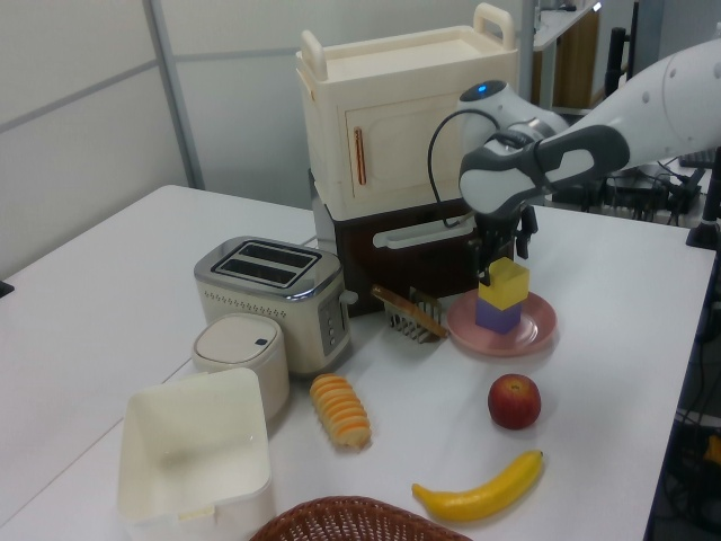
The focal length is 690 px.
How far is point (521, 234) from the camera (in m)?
1.155
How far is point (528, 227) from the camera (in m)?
1.187
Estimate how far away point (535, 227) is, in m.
1.178
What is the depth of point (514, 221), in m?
1.095
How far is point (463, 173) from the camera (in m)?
0.925
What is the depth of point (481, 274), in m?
1.157
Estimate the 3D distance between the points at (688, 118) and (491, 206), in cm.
27.7
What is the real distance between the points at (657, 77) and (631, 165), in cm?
9.8
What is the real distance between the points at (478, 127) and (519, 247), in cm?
29.8
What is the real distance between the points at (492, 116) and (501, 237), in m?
0.229
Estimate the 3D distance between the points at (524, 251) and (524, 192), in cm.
34.4
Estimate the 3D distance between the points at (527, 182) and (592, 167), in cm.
9.0
